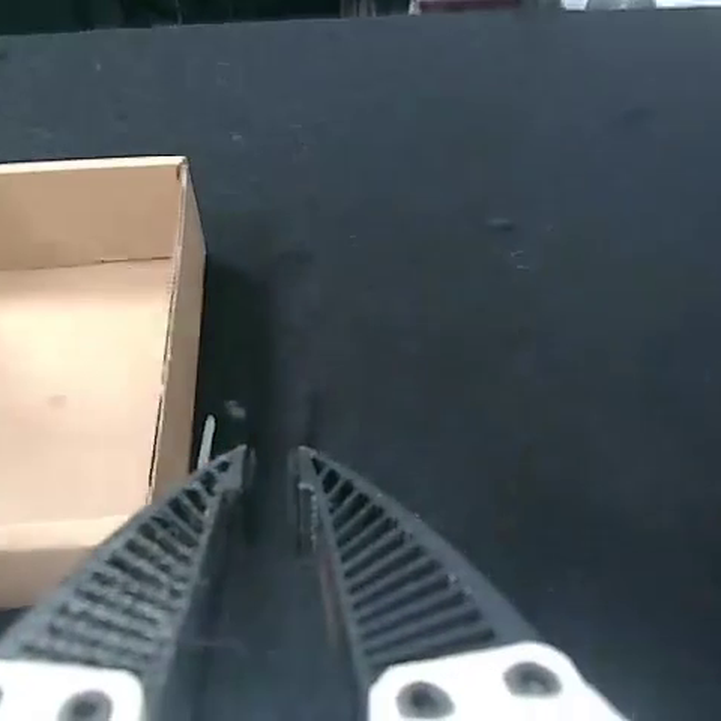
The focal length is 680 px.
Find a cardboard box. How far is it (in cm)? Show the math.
Position in the image: (0, 446)
Edge pixels: (21, 164), (21, 604)
Span in pixels = 604 - 164 = 440 px
Physical span ≈ 16.7 cm
Depth = focal length · physical span / span in pixels = 680 · 16.7 / 440 = 25.8 cm
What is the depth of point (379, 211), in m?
0.33
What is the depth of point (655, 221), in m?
0.31
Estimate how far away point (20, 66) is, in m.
0.42
